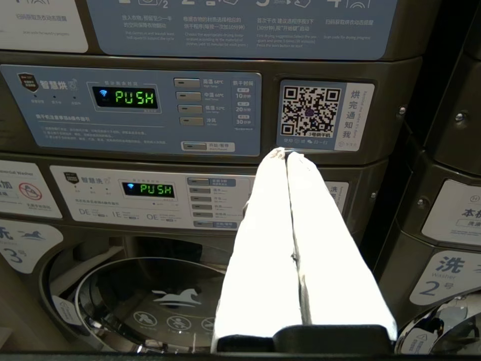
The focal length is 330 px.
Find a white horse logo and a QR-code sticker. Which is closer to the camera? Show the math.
White horse logo: pixel (169, 300), depth: about 65.9 cm
QR-code sticker: pixel (309, 102), depth: about 36.0 cm
Depths: 36.0 < 65.9
Closer: QR-code sticker
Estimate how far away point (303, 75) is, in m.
0.339
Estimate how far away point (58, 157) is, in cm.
42.4
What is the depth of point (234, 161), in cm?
40.7
